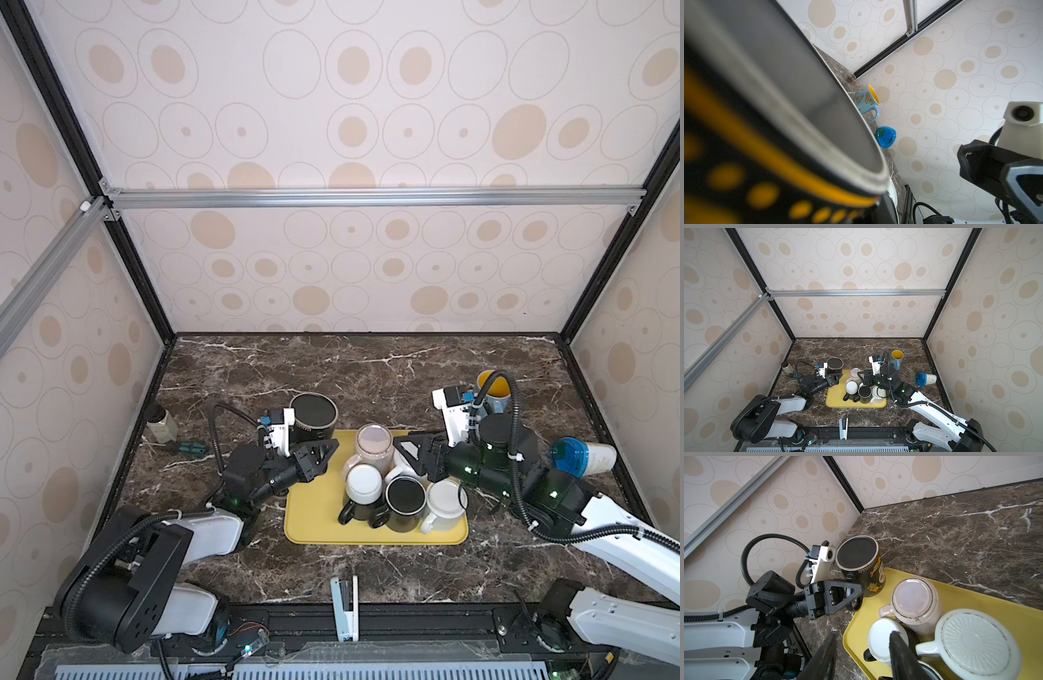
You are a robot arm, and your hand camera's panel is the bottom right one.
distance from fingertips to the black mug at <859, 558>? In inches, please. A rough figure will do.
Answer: roughly 8 inches
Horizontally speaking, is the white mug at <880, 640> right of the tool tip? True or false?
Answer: true
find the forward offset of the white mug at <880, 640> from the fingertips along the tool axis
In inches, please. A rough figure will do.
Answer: roughly 3 inches
